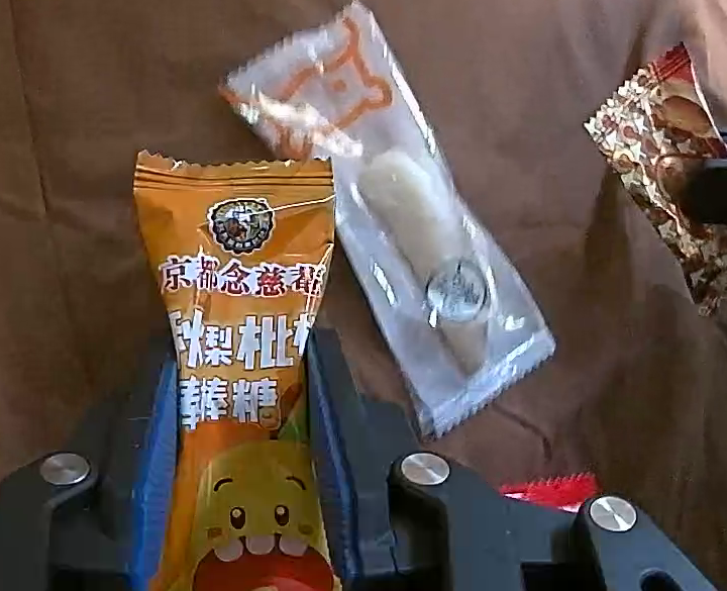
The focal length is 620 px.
depth to the point at (72, 556): 7 cm
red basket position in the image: not visible
